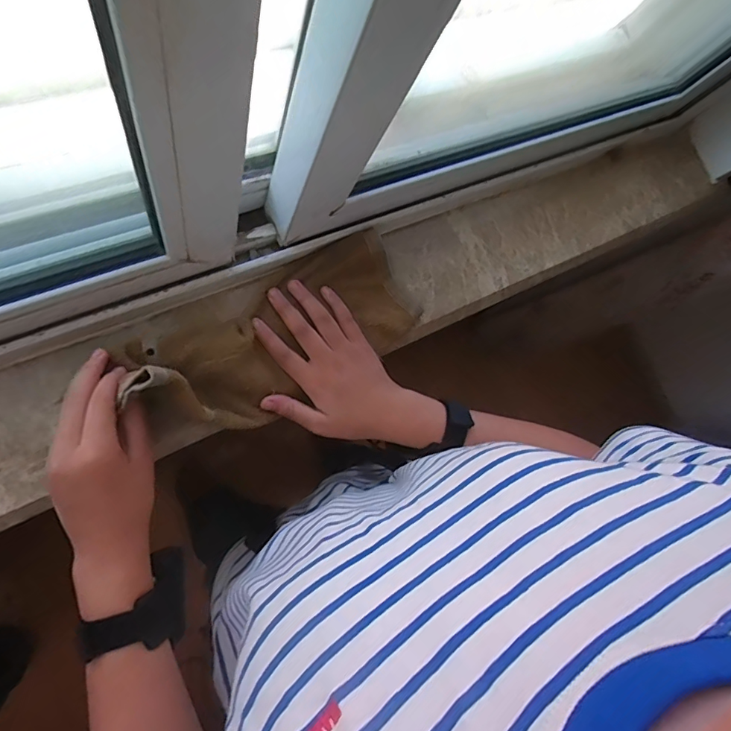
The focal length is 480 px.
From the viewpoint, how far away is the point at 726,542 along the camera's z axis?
205 millimetres

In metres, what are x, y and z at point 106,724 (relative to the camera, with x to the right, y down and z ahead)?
(-0.170, 0.236, 0.312)

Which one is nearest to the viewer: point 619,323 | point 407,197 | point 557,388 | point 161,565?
point 407,197

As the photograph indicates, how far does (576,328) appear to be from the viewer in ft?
4.68

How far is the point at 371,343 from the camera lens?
469 mm

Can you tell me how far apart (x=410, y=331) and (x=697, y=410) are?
55.27 inches

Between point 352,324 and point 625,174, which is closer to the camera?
point 352,324

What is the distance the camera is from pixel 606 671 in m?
0.16

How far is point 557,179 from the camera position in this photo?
590 mm

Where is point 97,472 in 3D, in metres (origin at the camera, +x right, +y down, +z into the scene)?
(-0.178, 0.072, 0.317)

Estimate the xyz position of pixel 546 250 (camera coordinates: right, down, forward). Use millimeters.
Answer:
(219, -138, 574)

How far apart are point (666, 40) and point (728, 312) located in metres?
0.68

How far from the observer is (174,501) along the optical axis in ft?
3.52

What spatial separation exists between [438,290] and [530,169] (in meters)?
0.19

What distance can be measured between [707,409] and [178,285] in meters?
1.61

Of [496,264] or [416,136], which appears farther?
[416,136]

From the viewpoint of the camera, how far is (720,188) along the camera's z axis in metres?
0.70

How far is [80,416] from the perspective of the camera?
0.33 meters

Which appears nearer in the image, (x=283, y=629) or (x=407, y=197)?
(x=283, y=629)

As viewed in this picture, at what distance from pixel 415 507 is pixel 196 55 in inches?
9.61

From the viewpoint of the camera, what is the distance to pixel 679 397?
4.890 ft

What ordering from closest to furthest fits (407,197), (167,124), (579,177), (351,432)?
(167,124)
(351,432)
(407,197)
(579,177)
